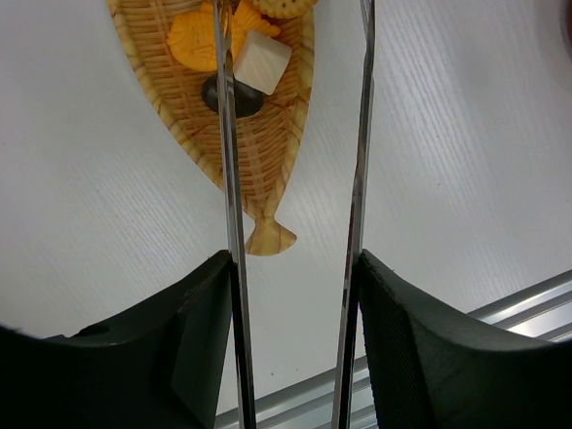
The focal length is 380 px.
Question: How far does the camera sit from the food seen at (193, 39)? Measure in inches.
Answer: 8.4 inches

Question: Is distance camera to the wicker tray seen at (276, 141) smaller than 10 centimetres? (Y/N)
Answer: N

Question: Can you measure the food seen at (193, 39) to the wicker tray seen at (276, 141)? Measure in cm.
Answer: 7.4 centimetres

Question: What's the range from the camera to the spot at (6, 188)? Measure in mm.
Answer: 263 millimetres

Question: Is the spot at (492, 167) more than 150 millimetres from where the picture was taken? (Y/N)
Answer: Y

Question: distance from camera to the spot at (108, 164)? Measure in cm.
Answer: 25.9 centimetres

